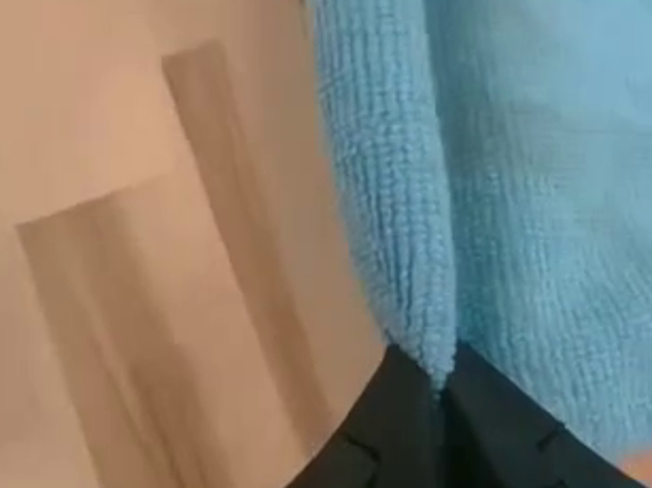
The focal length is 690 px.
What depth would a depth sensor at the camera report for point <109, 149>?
6.8 inches, roughly.
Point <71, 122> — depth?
Its depth is about 6.8 inches.
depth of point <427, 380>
Roughly 3.5 inches from the viewpoint.
